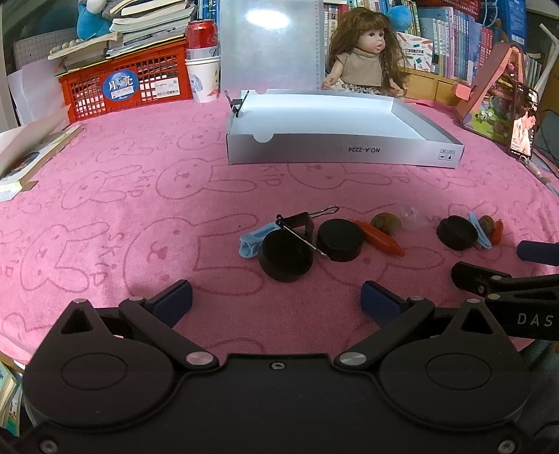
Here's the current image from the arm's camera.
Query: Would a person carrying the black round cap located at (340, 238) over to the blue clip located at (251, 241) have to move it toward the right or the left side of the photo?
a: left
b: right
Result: a: left
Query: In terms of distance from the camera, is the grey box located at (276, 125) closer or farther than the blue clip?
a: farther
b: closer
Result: a: farther
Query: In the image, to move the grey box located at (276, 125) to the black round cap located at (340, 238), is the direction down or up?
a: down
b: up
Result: a: down
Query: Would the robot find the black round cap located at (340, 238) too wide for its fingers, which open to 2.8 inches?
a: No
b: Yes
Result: a: No
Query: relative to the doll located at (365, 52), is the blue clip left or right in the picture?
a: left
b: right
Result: a: left
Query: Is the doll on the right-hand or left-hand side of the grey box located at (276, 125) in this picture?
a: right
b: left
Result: a: right
